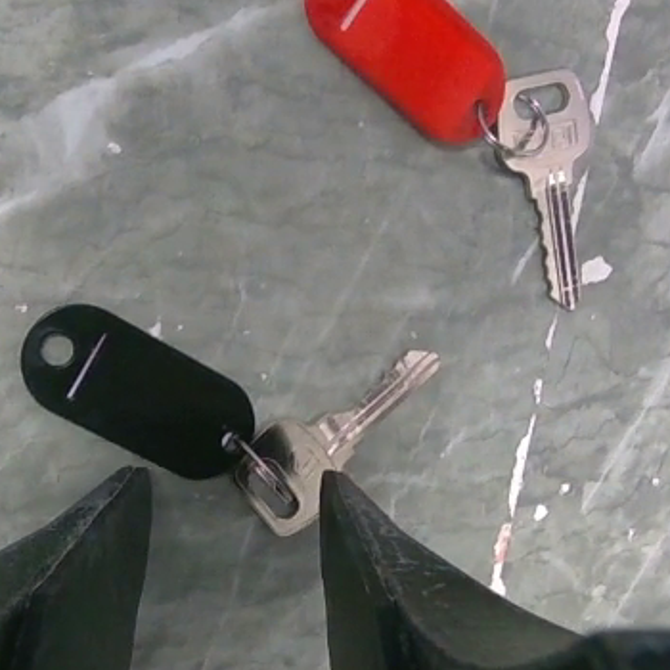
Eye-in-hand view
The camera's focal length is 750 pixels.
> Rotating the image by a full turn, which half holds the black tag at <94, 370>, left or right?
left
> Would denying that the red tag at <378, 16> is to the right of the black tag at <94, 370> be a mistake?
yes
